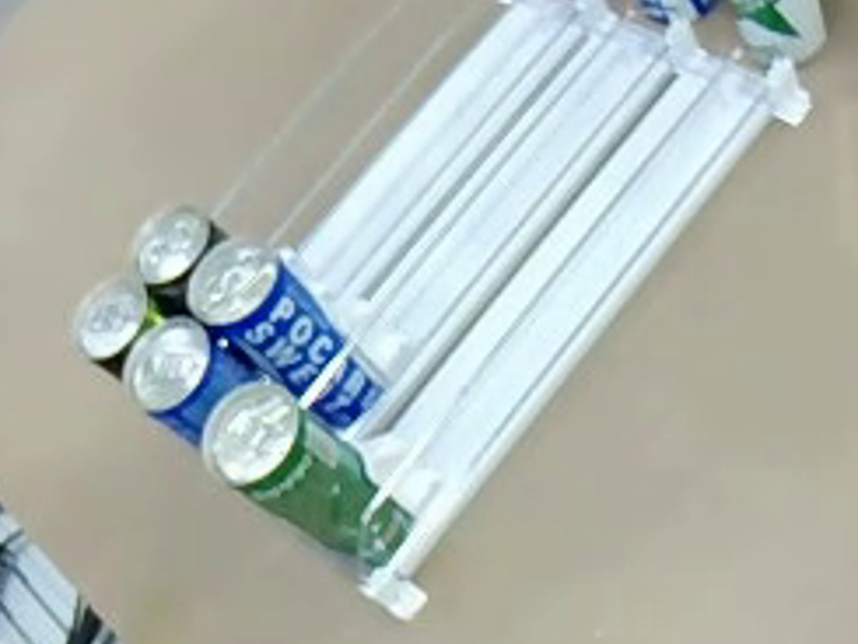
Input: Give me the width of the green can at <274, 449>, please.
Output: 4.7 centimeters
